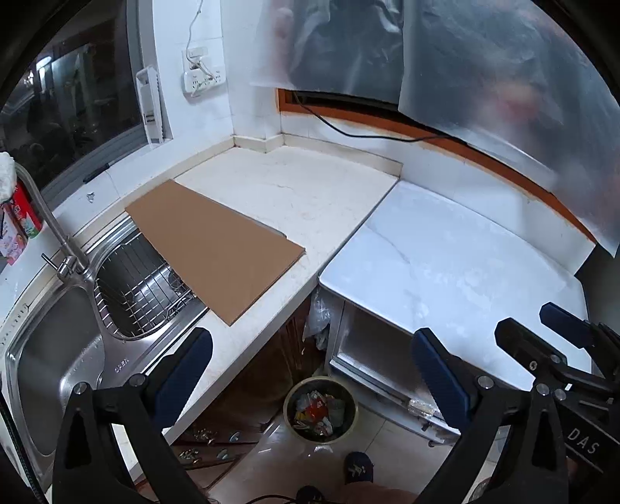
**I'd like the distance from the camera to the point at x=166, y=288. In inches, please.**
19.3 in

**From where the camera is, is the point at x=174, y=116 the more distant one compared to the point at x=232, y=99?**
No

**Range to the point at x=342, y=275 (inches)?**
14.0 in

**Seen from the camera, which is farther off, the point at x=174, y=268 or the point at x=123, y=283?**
The point at x=123, y=283

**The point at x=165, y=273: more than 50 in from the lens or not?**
No

